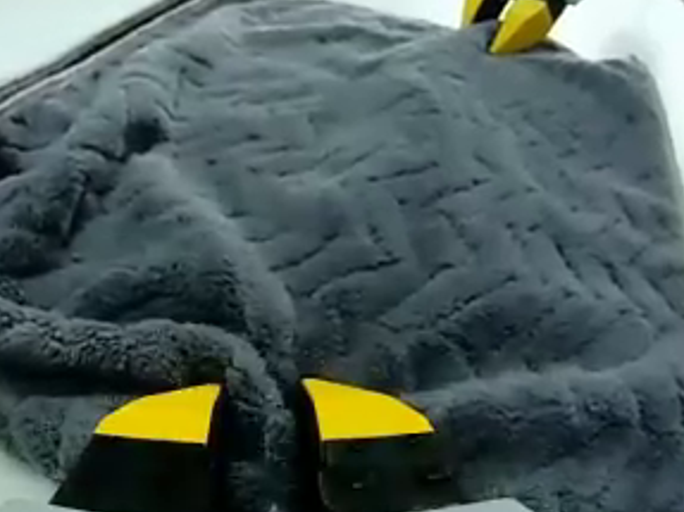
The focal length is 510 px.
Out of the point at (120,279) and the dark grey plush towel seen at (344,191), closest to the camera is the point at (120,279).
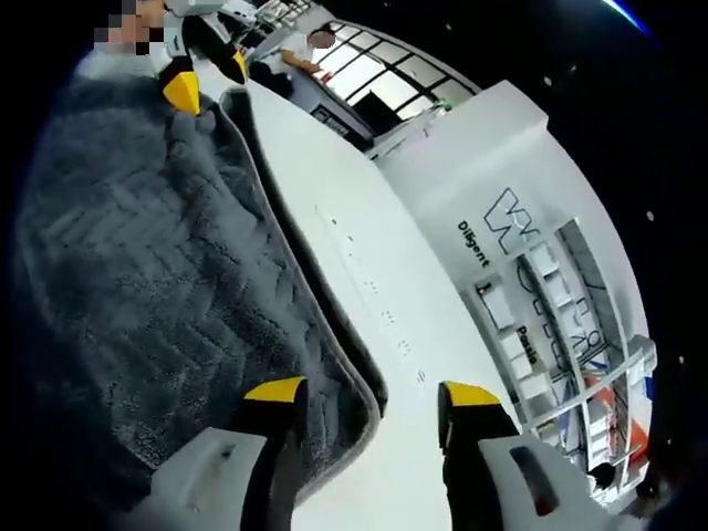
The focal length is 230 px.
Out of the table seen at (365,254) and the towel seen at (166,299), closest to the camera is the towel.
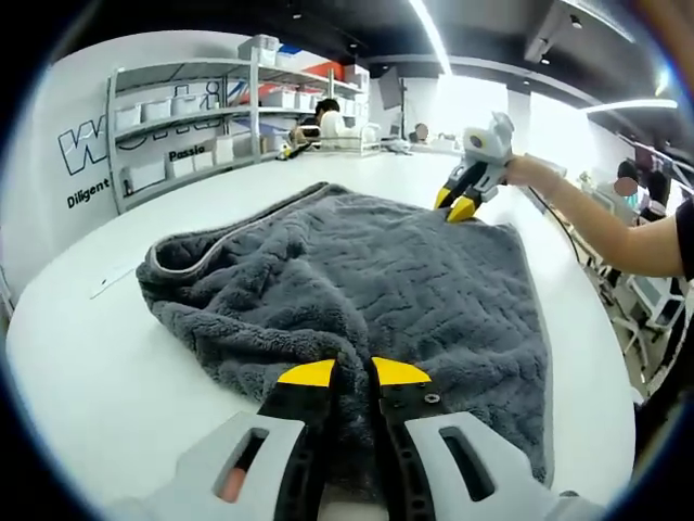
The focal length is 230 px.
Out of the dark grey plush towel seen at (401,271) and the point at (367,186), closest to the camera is the dark grey plush towel seen at (401,271).
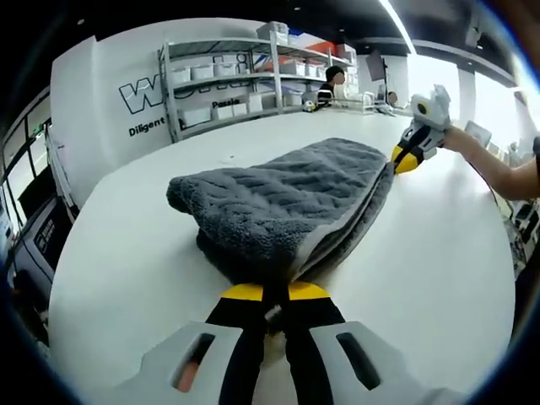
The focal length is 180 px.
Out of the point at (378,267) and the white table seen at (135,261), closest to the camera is the point at (378,267).
